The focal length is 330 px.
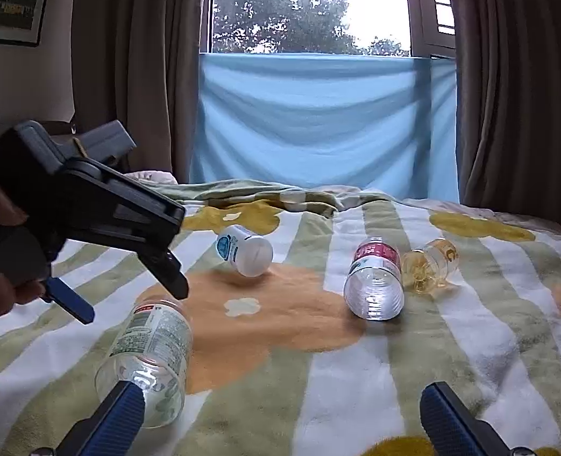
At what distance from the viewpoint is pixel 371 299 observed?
1.070 feet

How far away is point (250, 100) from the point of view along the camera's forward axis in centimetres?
128.8

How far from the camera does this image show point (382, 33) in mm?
1170

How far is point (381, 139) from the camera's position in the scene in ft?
4.032

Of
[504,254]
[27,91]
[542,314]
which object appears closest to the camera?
[542,314]

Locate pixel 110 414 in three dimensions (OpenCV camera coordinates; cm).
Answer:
(-5.2, 5.4, 7.9)

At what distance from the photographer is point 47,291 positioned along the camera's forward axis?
0.709 ft

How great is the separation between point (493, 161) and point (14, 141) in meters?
1.226

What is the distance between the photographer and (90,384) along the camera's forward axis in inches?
8.68

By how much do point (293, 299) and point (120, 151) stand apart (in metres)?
0.253

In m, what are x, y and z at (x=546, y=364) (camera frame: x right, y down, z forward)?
(0.269, 0.119, 0.230)

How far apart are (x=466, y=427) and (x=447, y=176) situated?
1312 mm

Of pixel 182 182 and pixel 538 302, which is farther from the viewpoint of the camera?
pixel 182 182

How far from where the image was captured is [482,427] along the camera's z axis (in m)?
0.070

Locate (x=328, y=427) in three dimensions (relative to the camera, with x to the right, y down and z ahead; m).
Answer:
(0.031, 0.123, 0.178)

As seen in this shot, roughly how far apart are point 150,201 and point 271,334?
181 millimetres

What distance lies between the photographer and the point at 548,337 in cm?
26.7

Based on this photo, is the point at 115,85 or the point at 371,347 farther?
the point at 115,85

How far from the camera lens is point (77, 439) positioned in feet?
0.211

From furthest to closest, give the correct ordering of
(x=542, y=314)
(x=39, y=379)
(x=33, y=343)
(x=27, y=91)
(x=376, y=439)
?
1. (x=27, y=91)
2. (x=542, y=314)
3. (x=33, y=343)
4. (x=39, y=379)
5. (x=376, y=439)

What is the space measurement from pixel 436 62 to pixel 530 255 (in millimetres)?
997

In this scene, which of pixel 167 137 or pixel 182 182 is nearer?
pixel 167 137

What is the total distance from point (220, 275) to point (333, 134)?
3.123 ft
